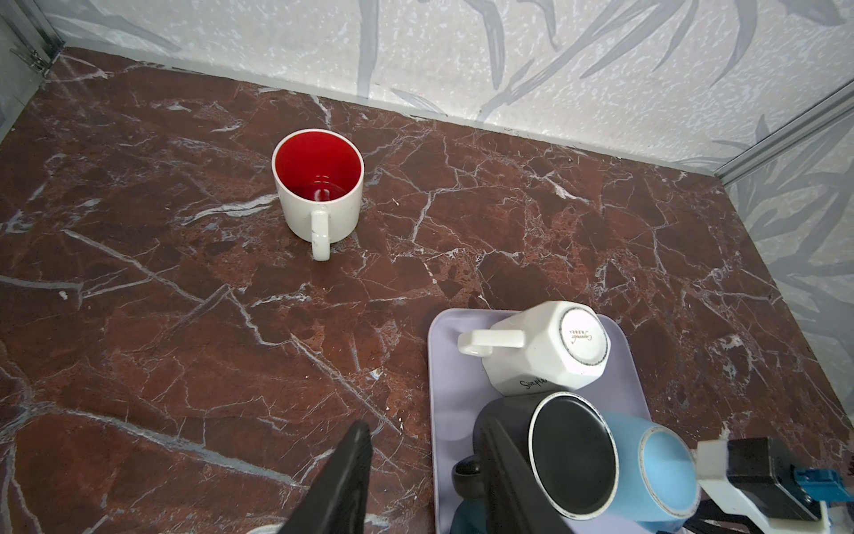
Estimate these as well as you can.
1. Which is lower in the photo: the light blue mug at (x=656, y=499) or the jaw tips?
the light blue mug at (x=656, y=499)
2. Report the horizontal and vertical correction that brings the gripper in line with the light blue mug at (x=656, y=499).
0.180m right; 0.166m down
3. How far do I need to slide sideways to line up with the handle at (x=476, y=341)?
0.051m right
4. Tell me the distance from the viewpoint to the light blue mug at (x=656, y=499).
0.230m
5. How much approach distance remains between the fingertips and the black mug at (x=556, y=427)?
0.093m
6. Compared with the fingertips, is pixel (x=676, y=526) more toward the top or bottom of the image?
bottom
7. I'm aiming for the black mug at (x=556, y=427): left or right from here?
right
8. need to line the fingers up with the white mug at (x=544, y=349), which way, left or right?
right
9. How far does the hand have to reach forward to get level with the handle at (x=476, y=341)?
0.164m
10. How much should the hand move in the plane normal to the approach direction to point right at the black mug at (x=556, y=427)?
0.103m right; 0.121m down
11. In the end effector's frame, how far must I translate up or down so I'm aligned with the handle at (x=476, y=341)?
0.102m down
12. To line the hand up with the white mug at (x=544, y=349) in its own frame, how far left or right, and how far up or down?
0.102m right; 0.083m down
